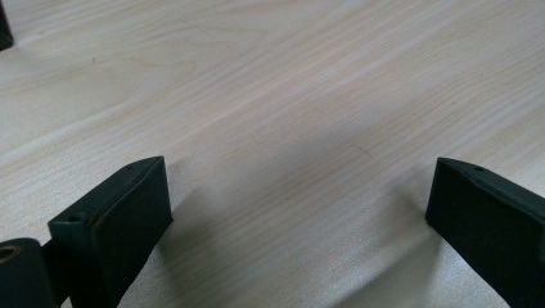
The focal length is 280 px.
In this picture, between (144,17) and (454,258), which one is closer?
(454,258)

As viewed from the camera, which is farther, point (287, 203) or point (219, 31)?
point (219, 31)

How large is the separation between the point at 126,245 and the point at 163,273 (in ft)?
0.111

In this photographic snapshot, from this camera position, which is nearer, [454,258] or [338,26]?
[454,258]

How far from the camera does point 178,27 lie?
0.536ft

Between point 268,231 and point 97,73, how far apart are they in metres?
0.121

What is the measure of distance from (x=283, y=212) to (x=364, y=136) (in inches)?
2.14

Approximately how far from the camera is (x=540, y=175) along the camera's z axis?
0.128m

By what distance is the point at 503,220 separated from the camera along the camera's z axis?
6.6cm

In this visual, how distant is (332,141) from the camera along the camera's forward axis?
0.132 m

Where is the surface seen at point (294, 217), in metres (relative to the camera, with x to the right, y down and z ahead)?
(0.009, 0.026, 0.116)

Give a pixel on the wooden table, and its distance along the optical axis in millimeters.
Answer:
(289,77), 148 millimeters

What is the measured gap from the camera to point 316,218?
0.116 meters

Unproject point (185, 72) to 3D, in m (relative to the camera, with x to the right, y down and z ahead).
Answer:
(-0.046, -0.044, 0.148)

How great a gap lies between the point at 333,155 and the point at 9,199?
0.451 feet

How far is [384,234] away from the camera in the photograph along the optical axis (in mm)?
114

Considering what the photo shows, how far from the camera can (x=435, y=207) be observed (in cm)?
9.2

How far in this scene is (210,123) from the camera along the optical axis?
0.442 feet
